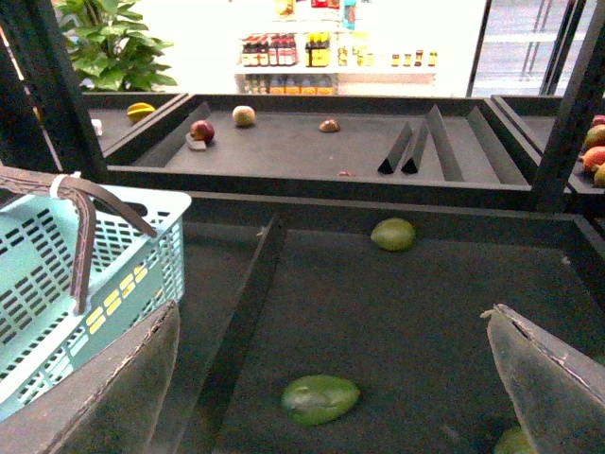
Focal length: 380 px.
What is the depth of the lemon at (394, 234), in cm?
78.9
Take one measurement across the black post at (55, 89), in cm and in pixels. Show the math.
Actual span: about 10.0 cm
Endpoints: (32, 98), (77, 82)
Span in the image = sqrt((77 - 32)^2 + (98 - 82)^2) = 48 px
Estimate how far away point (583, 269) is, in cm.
69.3
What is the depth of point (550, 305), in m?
0.645
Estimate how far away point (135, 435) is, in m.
0.079
